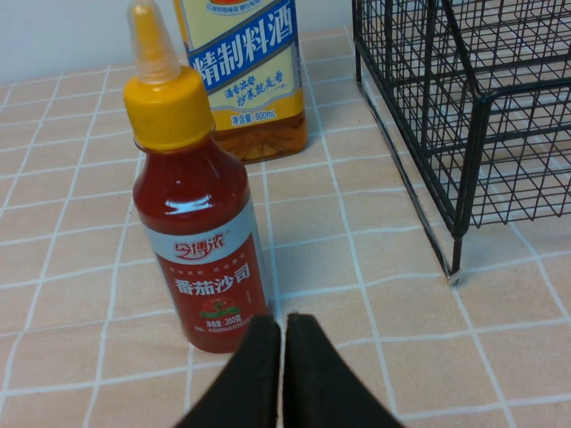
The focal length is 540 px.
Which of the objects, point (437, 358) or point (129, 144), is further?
point (129, 144)

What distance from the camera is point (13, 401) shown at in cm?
26.6

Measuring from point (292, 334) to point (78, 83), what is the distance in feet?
1.61

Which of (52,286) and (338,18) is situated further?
(338,18)

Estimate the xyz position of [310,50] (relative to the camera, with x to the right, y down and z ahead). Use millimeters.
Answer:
(24, -158, 523)

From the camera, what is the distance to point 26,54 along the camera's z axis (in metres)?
0.53

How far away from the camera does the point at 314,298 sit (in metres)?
0.30

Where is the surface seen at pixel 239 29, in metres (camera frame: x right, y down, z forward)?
(-0.028, -0.113, 0.329)

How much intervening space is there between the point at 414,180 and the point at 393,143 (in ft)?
0.14

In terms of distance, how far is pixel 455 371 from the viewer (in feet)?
0.84

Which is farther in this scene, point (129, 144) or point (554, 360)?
point (129, 144)

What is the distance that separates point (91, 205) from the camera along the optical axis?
14.98 inches

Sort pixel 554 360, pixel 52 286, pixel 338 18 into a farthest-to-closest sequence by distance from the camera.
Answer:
pixel 338 18 > pixel 52 286 > pixel 554 360

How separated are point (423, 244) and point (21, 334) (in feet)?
0.77

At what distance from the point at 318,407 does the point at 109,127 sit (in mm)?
422

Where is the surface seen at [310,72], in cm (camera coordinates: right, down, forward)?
(2.2, -12.9, 49.1)

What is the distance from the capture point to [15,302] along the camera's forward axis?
0.32m

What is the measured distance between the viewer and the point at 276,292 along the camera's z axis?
11.90 inches

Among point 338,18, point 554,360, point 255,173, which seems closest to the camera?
point 554,360

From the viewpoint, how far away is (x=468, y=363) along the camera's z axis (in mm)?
260

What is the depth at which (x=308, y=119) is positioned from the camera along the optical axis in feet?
1.42

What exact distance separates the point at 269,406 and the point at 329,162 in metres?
0.32

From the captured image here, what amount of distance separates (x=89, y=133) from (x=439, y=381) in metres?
0.34
